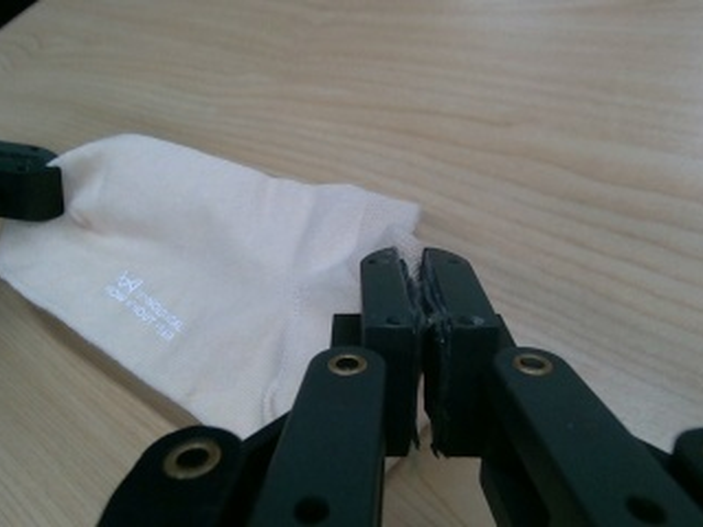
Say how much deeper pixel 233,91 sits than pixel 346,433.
207mm.
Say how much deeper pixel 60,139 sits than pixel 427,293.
203mm.
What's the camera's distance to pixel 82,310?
182mm.
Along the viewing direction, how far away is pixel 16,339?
205mm.
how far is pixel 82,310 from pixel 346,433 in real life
159mm.
